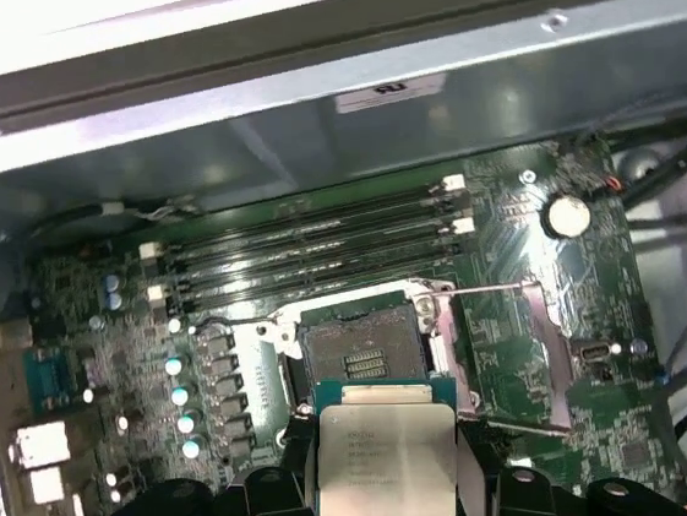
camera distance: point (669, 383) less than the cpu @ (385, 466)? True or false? false
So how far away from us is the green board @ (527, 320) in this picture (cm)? Its depth is about 24.0 centimeters.
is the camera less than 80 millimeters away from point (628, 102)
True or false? false
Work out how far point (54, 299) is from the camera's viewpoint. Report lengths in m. About 0.254 meters.
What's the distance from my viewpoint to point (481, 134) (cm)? The depth is 20.8 centimeters.
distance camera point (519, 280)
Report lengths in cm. About 24.0 centimeters.
